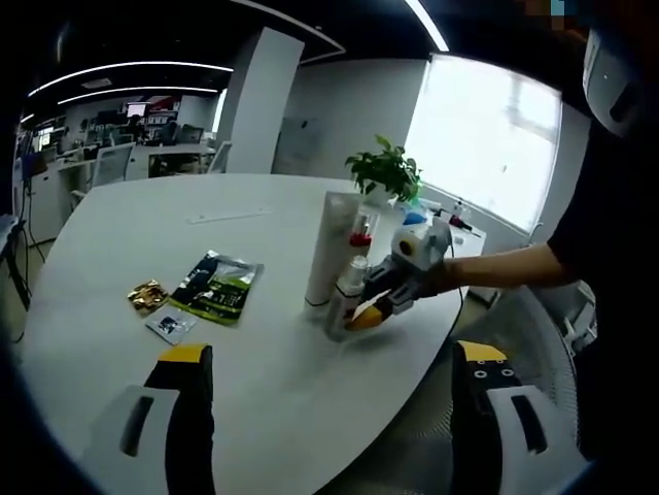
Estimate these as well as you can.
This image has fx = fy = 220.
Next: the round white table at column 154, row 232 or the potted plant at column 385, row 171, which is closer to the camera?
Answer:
round white table
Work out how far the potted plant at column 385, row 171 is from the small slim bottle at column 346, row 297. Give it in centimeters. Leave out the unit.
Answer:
88.5
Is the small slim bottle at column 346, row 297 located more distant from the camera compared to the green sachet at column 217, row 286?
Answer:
no
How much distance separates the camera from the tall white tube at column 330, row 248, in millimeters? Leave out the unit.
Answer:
260
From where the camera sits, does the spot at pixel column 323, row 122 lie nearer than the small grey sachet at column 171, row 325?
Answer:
no
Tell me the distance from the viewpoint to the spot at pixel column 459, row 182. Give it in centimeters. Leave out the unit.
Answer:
205.4
